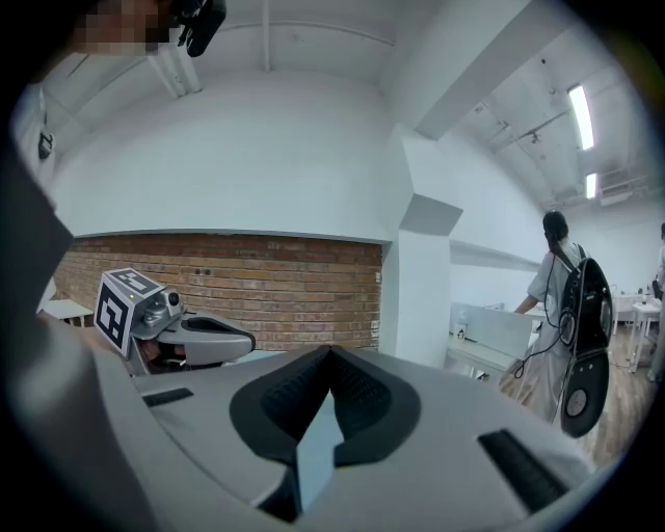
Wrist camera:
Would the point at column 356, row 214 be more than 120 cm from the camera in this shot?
no
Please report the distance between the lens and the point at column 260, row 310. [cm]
81.3 cm
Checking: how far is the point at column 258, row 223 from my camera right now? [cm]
71.4 cm
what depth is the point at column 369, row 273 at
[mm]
952 mm
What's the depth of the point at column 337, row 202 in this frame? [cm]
79.9 cm
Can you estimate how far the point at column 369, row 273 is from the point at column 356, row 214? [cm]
36.7 cm
